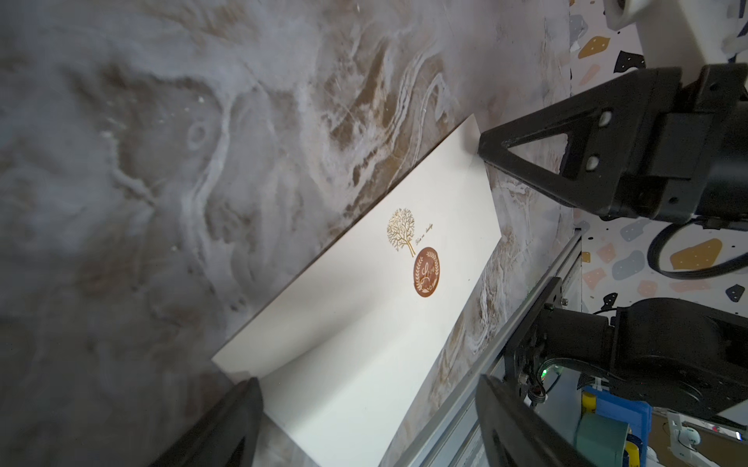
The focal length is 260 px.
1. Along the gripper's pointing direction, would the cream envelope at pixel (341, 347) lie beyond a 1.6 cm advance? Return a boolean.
true
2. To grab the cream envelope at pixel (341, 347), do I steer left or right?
left
